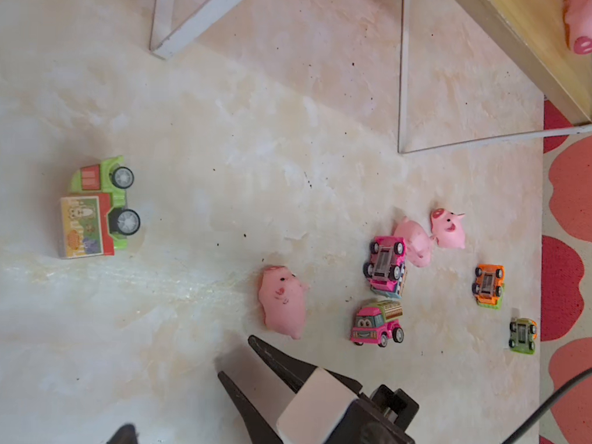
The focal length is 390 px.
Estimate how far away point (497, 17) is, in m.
0.193
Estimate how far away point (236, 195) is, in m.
0.285
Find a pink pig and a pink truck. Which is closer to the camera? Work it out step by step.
Pink pig: pixel (282, 290), depth ≈ 28.8 cm
Pink truck: pixel (375, 326), depth ≈ 34.2 cm
Depths: 28.8 < 34.2
Closer to the camera: pink pig
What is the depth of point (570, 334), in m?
0.688
